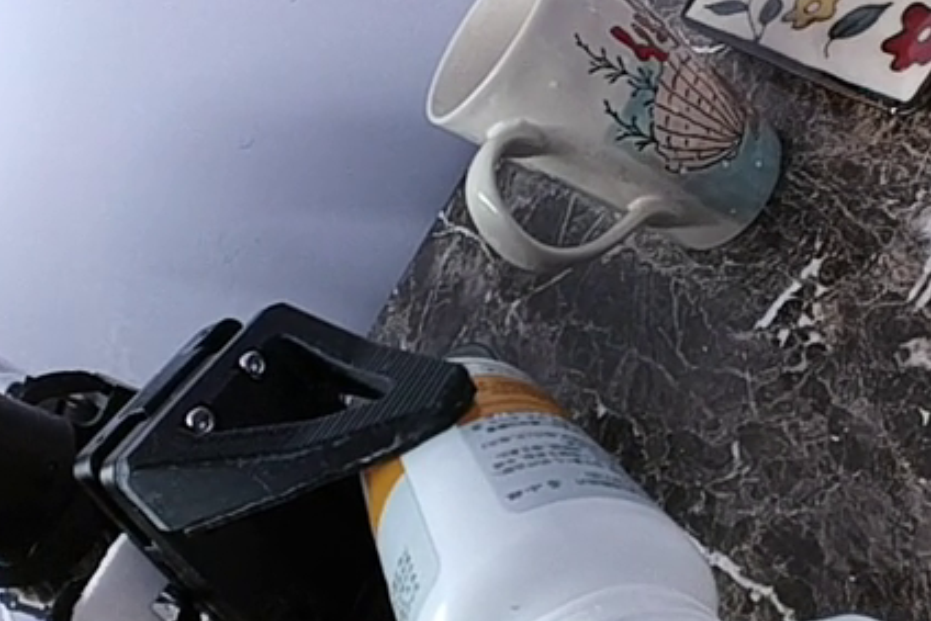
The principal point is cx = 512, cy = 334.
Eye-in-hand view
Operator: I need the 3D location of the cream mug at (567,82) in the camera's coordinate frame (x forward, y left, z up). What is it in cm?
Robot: (26.1, -2.0, 9.1)
